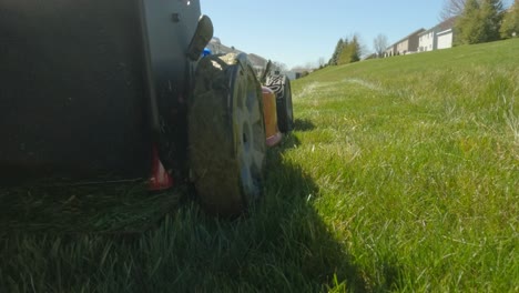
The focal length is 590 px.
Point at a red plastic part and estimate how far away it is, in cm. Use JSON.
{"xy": [159, 174], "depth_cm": 76.8}
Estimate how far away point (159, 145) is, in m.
0.757
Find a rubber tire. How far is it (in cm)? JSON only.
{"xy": [226, 134], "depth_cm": 76.8}
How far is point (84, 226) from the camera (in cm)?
76.3
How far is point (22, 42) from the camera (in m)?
0.707
